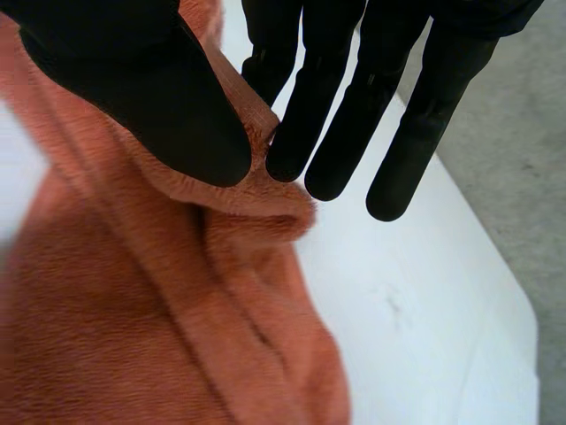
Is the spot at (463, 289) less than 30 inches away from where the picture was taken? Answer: yes
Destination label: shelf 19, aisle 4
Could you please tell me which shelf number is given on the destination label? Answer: The label gives shelf 19.
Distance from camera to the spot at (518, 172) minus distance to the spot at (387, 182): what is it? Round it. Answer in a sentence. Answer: The spot at (518, 172) is farther by 17 inches.
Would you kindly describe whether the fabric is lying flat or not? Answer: The fabric is rumpled, with folds and creases in it.
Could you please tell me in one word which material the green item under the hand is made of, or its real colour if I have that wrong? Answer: Orange
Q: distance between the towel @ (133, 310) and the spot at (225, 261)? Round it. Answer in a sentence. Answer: That's roughly 2 inches.
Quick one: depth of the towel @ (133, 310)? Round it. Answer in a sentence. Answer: That's 7 inches.
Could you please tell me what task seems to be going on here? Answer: A black robotic hand seems to be handling a piece of cloth on a white surface.
